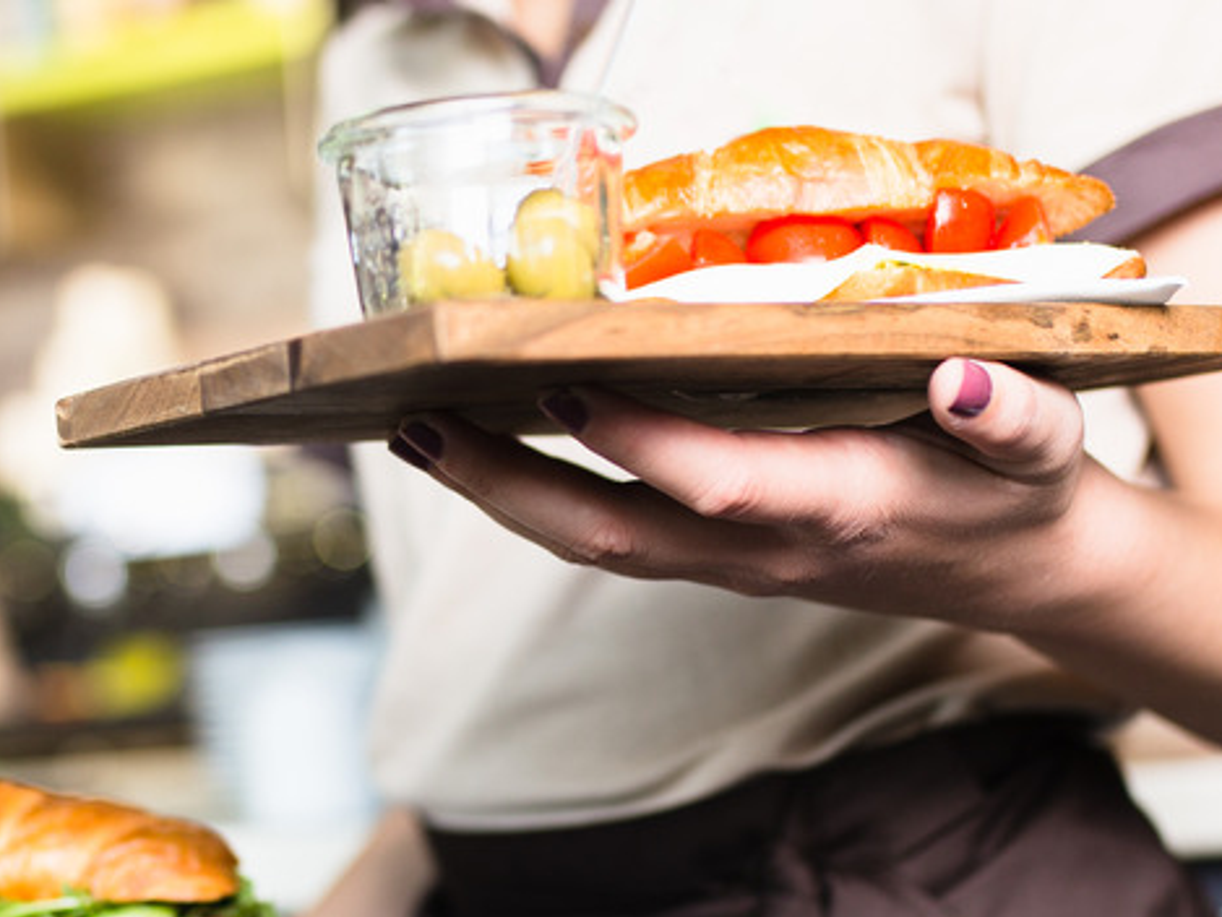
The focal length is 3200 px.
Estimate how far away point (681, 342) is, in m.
0.735
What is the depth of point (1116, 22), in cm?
97.9
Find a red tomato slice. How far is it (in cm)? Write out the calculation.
Pixel: (803, 240)
Endpoints: (749, 240), (861, 238)
Span in the image = √((861 - 749)² + (240 - 238)²) = 112 px
Real span ≈ 3.0 cm
Distance from the camera = focal length × real span / span in the image = 3200 × 3.0 / 112 = 85.7 cm
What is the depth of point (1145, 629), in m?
0.881
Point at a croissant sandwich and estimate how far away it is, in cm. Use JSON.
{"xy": [3, 905], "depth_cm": 99.8}
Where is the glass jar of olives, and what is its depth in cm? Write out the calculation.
Pixel: (483, 196)
Endpoints: (345, 212), (618, 183)
Span in the image = √((618 - 345)² + (212 - 183)²) = 275 px
Real span ≈ 6.8 cm
Distance from the camera = focal length × real span / span in the image = 3200 × 6.8 / 275 = 79.1 cm
